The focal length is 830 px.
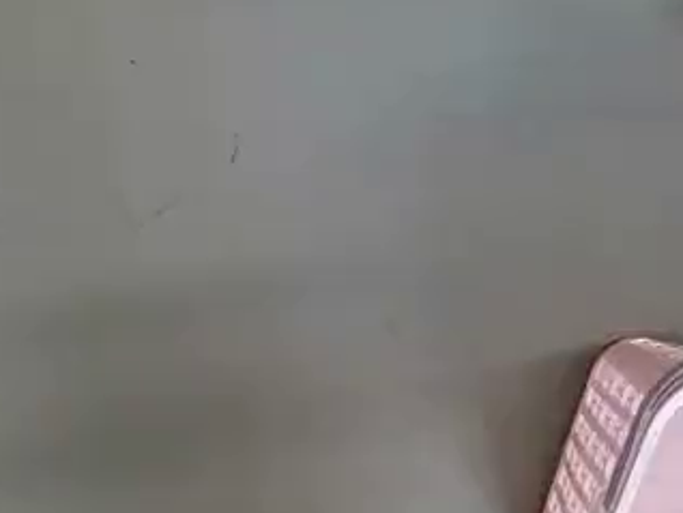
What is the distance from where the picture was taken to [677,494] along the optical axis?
0.657 meters

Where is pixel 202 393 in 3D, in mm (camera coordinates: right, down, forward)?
(-109, 108, 645)

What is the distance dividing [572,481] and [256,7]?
0.415 m

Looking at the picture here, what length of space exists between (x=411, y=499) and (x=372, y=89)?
32.2 cm

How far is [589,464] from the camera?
1.878ft

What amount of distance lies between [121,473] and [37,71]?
0.316m

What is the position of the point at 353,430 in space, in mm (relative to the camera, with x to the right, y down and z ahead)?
(9, 138, 653)

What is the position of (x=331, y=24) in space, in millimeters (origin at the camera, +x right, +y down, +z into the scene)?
(-8, -168, 613)

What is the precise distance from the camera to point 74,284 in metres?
0.631

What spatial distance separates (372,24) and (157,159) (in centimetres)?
18.6

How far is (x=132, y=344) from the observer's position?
639mm

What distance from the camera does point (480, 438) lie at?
0.656m

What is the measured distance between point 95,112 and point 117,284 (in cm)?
13.0

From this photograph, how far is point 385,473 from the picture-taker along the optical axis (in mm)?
658

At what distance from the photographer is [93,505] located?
655mm

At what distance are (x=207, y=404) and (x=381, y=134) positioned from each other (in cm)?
24.8

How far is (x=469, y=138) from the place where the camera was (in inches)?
24.64

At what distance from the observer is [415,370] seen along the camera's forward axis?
648mm
